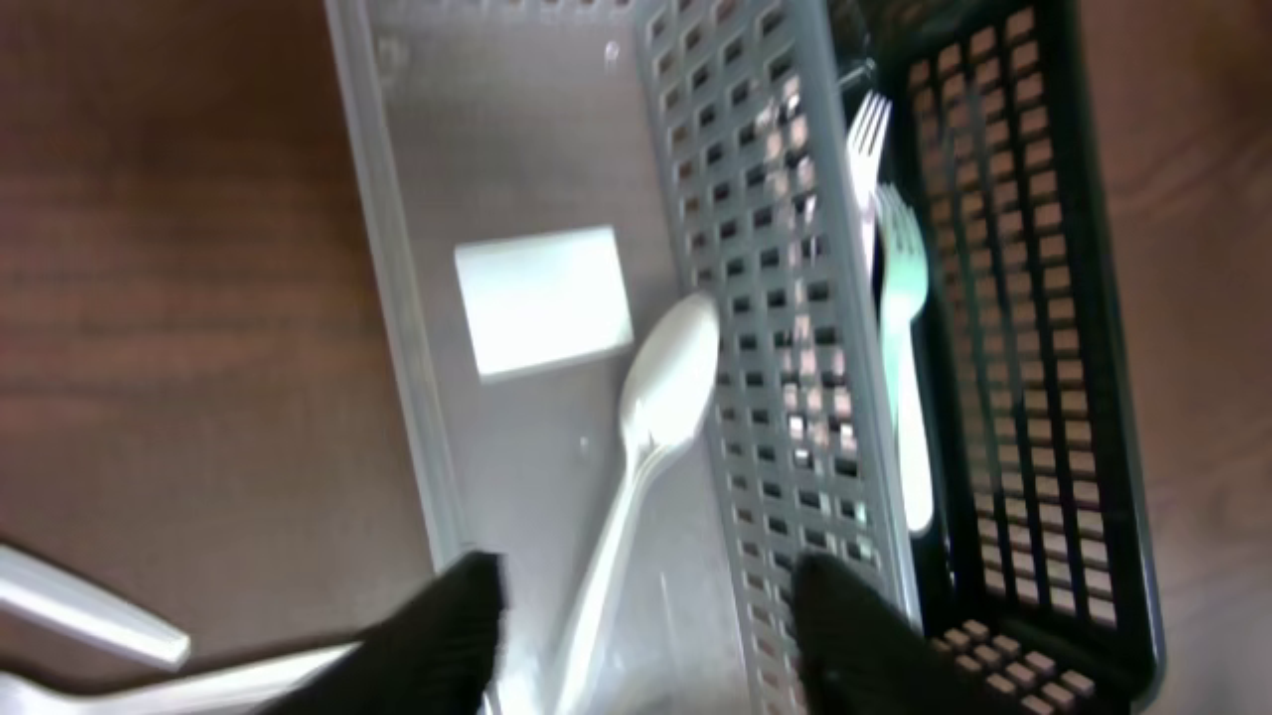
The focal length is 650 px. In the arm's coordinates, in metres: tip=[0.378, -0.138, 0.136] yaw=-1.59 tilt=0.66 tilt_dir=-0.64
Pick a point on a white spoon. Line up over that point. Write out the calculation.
White spoon: at (668, 384)
Where the gripper would land: (467, 477)
Error right in the picture ≈ 0.071 m
Error up in the picture ≈ 0.033 m
Picture right, in the arm's axes = (cos(yaw), sin(yaw)) = (cos(-1.59), sin(-1.59)) = (-0.019, -1.000)
Picture up, in the arm's axes = (-sin(yaw), cos(yaw)) = (1.000, -0.019)
Move = error right × picture right + error up × picture up = 0.071 × (-0.019, -1.000) + 0.033 × (1.000, -0.019) = (0.032, -0.072) m
Goal = tip + move = (0.378, -0.138) + (0.032, -0.072) = (0.410, -0.210) m
Length of the move = √(0.032² + (-0.072)²) = 0.079 m
Lined up to begin with (within 0.02 m)? 0.079 ≥ 0.02, so no
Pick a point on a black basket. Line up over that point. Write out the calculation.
Black basket: at (1030, 553)
Where the gripper would land: (467, 477)
Error right in the picture ≈ 0.231 m
Error up in the picture ≈ -0.036 m
Picture right, in the arm's axes = (cos(yaw), sin(yaw)) = (cos(-1.59), sin(-1.59)) = (-0.019, -1.000)
Picture up, in the arm's axes = (-sin(yaw), cos(yaw)) = (1.000, -0.019)
Move = error right × picture right + error up × picture up = 0.231 × (-0.019, -1.000) + (-0.036) × (1.000, -0.019) = (-0.040, -0.230) m
Goal = tip + move = (0.378, -0.138) + (-0.040, -0.230) = (0.338, -0.368) m
Length of the move = √((-0.040)² + (-0.230)²) = 0.233 m
Lined up to begin with (within 0.02 m)? 0.233 ≥ 0.02, so no
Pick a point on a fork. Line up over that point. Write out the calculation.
Fork: at (867, 118)
Where the gripper would land: (467, 477)
Error right in the picture ≈ 0.165 m
Error up in the picture ≈ 0.154 m
Picture right, in the arm's axes = (cos(yaw), sin(yaw)) = (cos(-1.59), sin(-1.59)) = (-0.019, -1.000)
Picture up, in the arm's axes = (-sin(yaw), cos(yaw)) = (1.000, -0.019)
Move = error right × picture right + error up × picture up = 0.165 × (-0.019, -1.000) + 0.154 × (1.000, -0.019) = (0.151, -0.168) m
Goal = tip + move = (0.378, -0.138) + (0.151, -0.168) = (0.529, -0.306) m
Length of the move = √(0.151² + (-0.168)²) = 0.226 m
Lined up to begin with (within 0.02 m)? 0.226 ≥ 0.02, so no
